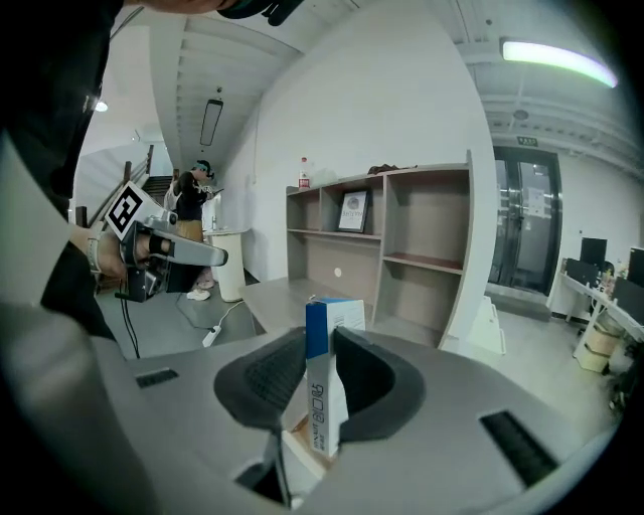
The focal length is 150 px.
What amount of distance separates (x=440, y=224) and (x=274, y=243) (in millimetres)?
1265

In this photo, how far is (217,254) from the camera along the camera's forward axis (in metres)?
0.181

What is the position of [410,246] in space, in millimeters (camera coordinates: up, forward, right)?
(34, 525, 335)

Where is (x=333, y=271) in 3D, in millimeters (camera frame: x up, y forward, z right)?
(-85, 845, 70)

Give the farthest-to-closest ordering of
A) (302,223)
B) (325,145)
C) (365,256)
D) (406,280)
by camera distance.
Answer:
(302,223) > (325,145) > (365,256) > (406,280)

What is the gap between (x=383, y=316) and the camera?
0.587m

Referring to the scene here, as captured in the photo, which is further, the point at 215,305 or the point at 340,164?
the point at 215,305

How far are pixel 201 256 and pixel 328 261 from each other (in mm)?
726

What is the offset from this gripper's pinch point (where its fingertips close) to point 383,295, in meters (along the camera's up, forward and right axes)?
(-0.097, 0.441, 0.247)

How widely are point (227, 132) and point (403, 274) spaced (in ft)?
11.388

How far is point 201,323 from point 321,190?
142.7 cm

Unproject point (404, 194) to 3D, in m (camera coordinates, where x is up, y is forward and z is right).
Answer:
(0.231, 0.508, 0.311)

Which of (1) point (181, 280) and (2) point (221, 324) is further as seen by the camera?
(2) point (221, 324)

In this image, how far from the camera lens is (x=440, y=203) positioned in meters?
0.423

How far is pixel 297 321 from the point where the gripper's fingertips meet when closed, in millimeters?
514

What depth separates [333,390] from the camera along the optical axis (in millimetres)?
101

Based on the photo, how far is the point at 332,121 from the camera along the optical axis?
685mm

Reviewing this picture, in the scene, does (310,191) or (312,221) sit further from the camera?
(312,221)

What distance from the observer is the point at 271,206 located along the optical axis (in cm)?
134.0

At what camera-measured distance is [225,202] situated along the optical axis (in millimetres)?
2946

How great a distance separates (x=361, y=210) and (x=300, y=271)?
1.914 ft

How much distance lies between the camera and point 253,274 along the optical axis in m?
1.983

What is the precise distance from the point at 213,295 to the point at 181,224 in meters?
0.889

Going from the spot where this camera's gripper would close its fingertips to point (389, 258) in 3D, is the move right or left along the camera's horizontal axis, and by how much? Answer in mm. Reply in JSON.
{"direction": "right", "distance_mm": 230}

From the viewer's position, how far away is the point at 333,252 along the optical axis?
0.827 meters

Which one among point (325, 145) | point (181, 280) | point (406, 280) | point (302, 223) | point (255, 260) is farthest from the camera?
point (255, 260)

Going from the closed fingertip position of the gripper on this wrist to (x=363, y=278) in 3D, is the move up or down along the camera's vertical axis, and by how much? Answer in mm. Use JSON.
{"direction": "down", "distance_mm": 52}
